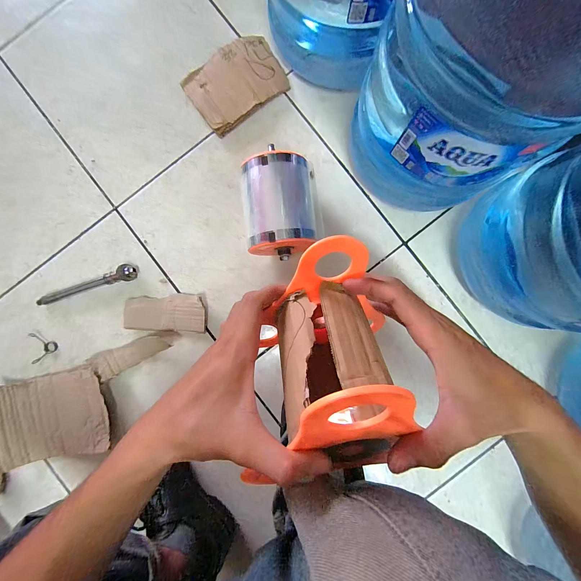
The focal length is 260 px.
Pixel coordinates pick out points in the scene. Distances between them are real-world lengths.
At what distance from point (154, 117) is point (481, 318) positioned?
2.443 feet

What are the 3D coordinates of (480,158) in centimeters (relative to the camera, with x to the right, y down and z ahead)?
(21.8, -15.1, 29.8)

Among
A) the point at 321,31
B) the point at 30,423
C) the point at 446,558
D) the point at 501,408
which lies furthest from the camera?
the point at 30,423

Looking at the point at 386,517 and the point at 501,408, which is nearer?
the point at 386,517

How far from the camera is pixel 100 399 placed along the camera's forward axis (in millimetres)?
488

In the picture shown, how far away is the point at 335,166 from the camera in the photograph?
0.508 metres

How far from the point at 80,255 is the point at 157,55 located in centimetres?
42.8

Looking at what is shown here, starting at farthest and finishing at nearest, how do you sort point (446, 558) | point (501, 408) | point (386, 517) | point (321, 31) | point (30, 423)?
point (30, 423) > point (321, 31) > point (501, 408) > point (386, 517) > point (446, 558)

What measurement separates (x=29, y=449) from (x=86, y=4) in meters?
0.899

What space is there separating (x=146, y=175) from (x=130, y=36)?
28.8 cm

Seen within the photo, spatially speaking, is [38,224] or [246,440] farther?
[38,224]

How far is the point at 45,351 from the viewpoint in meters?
0.507

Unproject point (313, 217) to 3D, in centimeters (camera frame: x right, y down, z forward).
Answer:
(3.8, -12.2, 43.3)

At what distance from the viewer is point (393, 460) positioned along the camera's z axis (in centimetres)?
15.3

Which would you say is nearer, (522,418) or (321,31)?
(522,418)

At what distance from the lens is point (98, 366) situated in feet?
1.608

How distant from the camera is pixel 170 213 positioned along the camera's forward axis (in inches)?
20.10

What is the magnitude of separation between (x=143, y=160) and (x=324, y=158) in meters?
0.355

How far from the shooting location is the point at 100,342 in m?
0.507

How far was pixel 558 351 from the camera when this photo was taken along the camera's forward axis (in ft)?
1.623

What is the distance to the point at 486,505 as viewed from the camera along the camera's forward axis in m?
0.491

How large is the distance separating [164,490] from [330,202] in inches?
22.93

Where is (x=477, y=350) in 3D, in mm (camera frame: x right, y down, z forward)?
(135, 43, 187)
